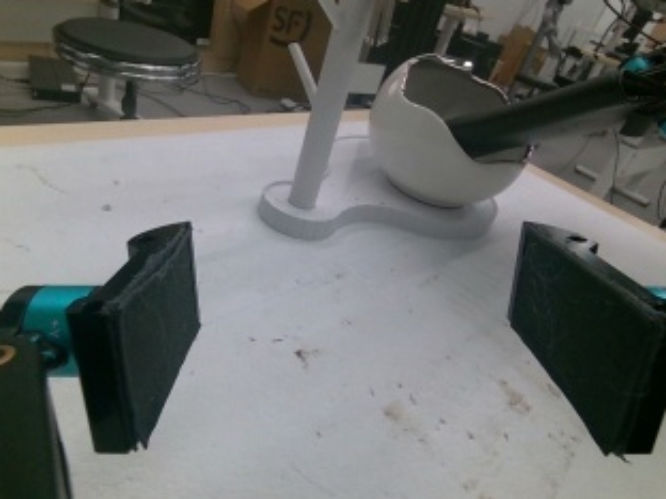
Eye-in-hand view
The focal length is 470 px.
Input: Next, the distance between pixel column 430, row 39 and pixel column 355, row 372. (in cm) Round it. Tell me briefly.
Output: Roughly 143 cm in a straight line.
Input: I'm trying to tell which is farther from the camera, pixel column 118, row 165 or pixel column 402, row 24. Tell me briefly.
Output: It's pixel column 402, row 24.
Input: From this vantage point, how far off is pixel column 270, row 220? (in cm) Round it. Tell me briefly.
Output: Estimated at 32 cm.
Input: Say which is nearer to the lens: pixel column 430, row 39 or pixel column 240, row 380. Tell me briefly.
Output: Pixel column 240, row 380, I think.
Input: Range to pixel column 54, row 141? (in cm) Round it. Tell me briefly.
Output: That's 33 cm.
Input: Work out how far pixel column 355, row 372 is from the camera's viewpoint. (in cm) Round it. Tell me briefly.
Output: 23 cm, roughly.
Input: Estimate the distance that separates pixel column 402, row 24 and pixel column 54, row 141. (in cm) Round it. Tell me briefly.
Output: About 132 cm, straight-line.
